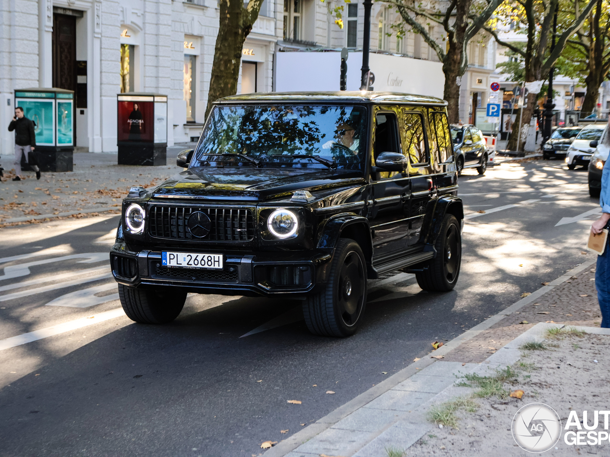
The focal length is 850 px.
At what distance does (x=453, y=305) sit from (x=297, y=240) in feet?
8.44

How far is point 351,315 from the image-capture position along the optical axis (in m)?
6.53

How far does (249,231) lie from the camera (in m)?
5.88

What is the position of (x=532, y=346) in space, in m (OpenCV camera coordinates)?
(1.44, 0.75, 5.40)

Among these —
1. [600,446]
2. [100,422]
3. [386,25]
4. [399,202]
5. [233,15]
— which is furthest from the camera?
[386,25]

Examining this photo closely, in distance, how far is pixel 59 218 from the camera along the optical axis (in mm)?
14071

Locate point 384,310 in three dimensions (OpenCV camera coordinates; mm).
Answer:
(716, 744, 7647)

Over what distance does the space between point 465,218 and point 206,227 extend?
980 centimetres

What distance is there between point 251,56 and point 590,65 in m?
19.4

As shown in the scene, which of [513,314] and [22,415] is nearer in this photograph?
[22,415]

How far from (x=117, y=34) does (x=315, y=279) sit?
85.0 feet

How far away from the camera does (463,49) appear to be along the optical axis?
32.9 meters

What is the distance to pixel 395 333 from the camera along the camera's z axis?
677cm

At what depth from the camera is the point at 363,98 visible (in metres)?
7.15

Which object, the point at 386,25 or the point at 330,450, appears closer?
the point at 330,450

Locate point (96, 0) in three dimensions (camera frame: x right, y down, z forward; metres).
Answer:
(-7.10, -7.78, 28.83)

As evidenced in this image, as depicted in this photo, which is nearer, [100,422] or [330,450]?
[330,450]

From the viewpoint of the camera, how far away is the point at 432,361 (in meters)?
5.62

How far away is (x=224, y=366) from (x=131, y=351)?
78cm

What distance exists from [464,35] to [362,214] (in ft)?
91.4

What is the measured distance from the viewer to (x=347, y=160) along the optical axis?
22.6 feet

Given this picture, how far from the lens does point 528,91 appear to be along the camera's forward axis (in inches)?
1432

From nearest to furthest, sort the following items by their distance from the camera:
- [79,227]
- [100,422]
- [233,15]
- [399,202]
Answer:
[100,422] → [399,202] → [79,227] → [233,15]
